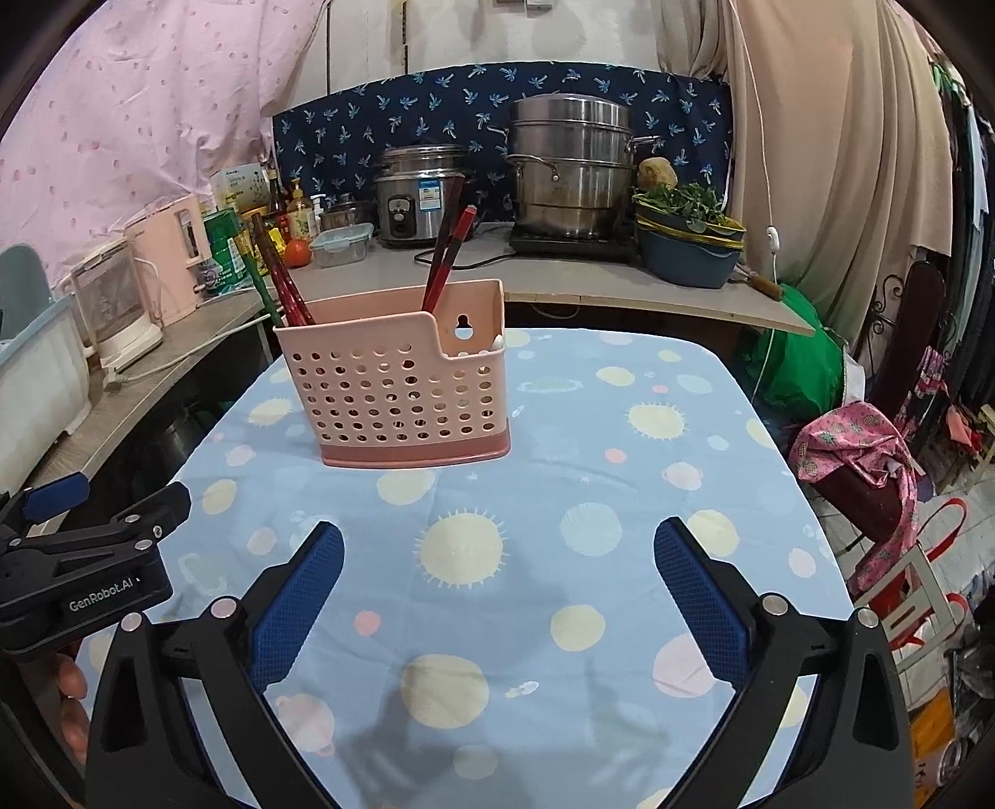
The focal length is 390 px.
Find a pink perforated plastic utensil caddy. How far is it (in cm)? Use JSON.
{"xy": [388, 391], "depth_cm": 29.9}
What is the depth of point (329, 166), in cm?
98.2
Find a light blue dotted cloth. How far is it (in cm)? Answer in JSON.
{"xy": [499, 650], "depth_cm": 21.1}
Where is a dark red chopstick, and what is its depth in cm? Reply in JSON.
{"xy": [467, 215], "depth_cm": 21.9}
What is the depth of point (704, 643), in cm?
7.2
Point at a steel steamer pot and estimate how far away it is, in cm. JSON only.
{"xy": [568, 144], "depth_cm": 61.3}
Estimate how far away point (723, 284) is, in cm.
67.3
